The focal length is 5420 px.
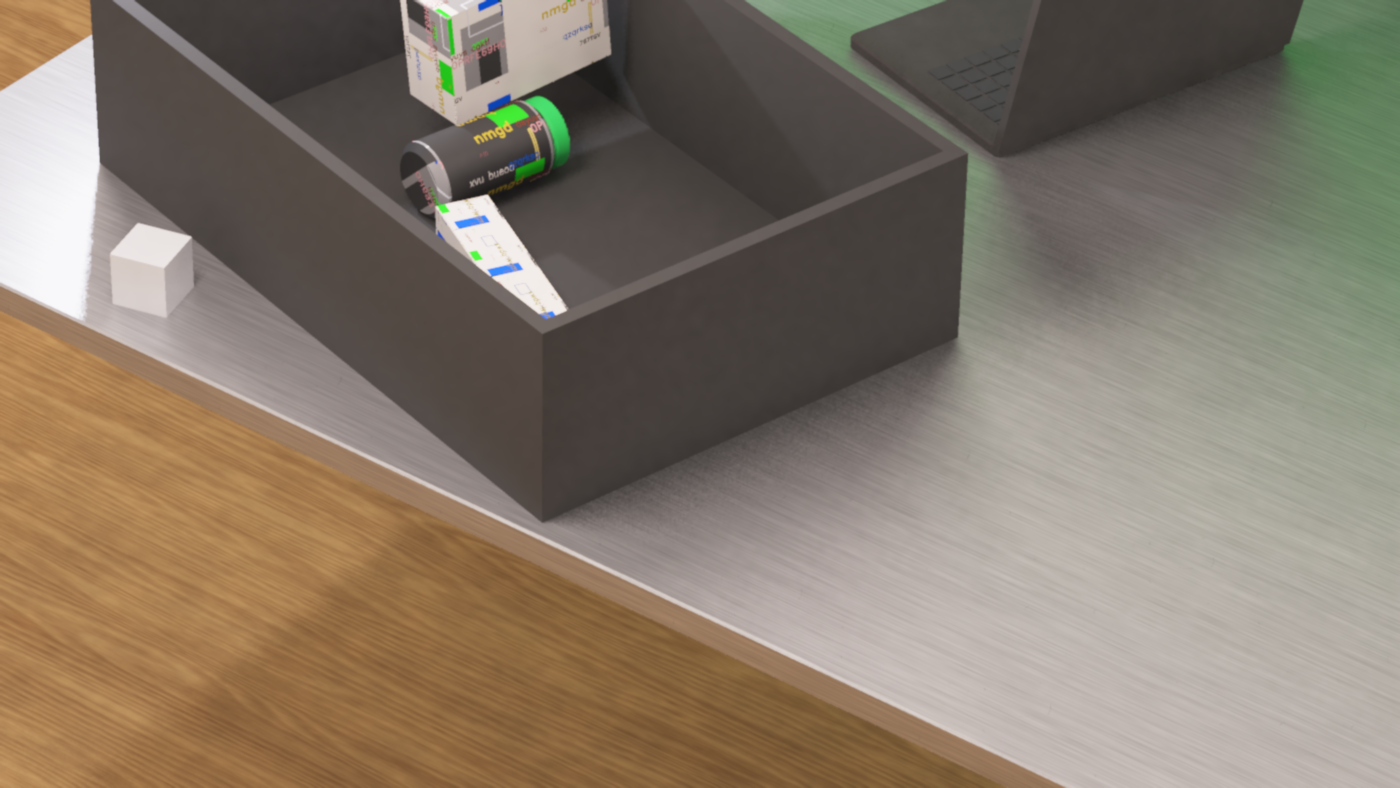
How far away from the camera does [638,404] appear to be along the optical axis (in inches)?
157.25

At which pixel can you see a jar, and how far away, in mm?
[485, 154], 4288 mm

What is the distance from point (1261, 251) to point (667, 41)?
19.85 inches

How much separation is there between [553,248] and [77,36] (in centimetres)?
174.2

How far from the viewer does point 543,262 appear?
4.26m

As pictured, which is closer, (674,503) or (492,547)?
(674,503)

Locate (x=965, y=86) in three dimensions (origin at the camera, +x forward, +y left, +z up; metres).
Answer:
(4.464, -0.219, 0.253)

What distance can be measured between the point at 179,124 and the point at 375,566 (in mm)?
990

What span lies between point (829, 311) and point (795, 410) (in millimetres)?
84

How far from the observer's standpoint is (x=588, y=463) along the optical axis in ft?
13.09

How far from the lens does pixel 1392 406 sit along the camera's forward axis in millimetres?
4128

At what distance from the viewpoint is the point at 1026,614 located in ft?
12.83

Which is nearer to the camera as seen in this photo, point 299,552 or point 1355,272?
point 1355,272

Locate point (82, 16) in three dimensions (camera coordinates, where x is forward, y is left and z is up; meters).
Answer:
(5.937, 0.676, 0.413)

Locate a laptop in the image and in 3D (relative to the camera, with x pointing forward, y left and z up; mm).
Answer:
(1065, 58), at (4348, -293, 269)

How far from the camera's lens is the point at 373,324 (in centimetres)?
409.2

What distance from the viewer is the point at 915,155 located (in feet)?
13.54

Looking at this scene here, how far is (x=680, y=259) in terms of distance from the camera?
14.001 feet
